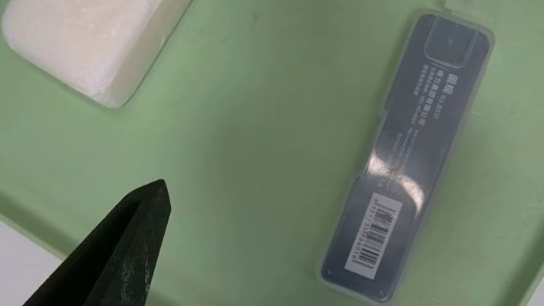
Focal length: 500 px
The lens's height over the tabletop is 22.5 centimeters.
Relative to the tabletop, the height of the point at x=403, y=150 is 1.6 centimeters.
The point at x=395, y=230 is 1.6 centimeters above the tabletop.
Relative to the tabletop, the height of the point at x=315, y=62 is 0.0 centimeters.
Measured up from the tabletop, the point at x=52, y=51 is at 2.9 centimeters.
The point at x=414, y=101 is 1.6 centimeters above the tabletop.
